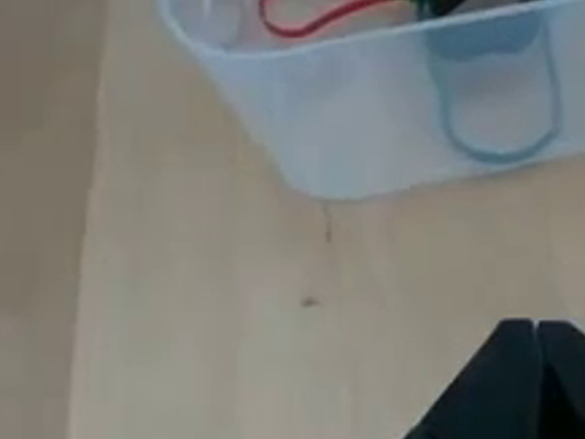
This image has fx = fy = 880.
Pixel <111, 281> sits 270 mm from the camera.
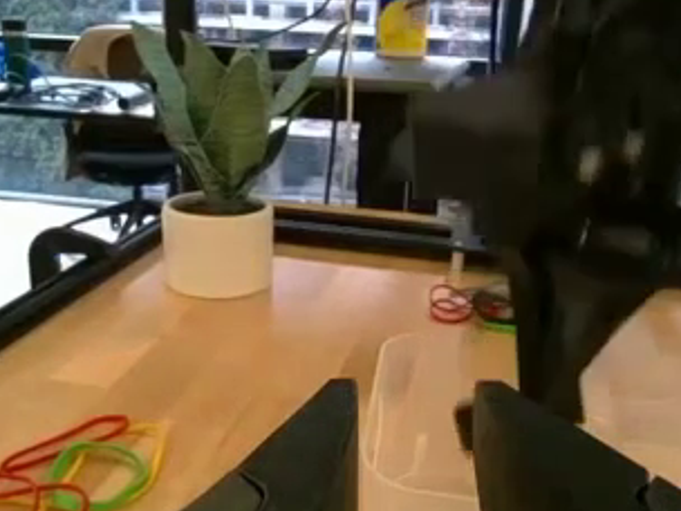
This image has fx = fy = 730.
Pixel <1, 175> sits 3547 mm from the camera.
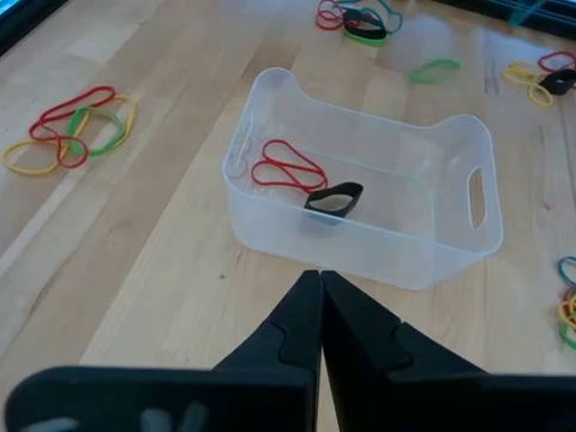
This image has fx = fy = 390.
Pixel <298, 127> sits 377 mm from the camera.
